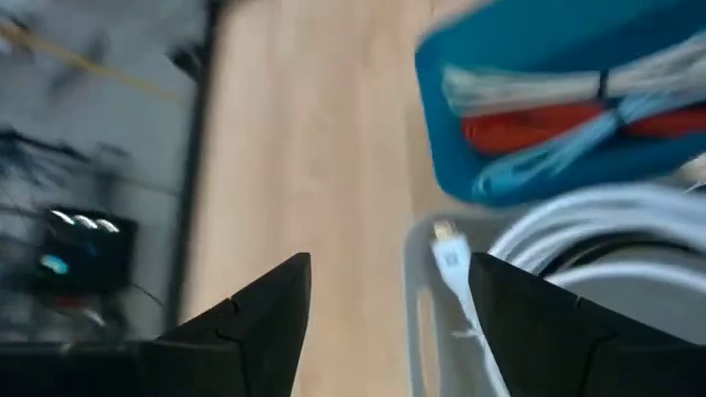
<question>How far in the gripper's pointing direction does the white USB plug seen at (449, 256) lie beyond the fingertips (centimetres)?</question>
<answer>Around 7 cm forward.</answer>
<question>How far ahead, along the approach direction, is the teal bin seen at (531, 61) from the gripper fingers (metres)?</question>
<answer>Still 0.17 m.</answer>
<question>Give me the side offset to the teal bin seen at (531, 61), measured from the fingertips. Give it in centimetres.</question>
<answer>11 cm to the right, more or less.</answer>
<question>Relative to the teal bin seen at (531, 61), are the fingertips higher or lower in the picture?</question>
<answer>In the picture, the fingertips appear lower than the teal bin seen at (531, 61).</answer>
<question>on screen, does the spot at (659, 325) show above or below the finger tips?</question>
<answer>In the shot, the spot at (659, 325) is below the finger tips.</answer>
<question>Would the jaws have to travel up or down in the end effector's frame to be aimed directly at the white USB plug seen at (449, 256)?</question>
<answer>Move down.</answer>
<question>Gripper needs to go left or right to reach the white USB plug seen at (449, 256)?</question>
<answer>I'm going with right.</answer>
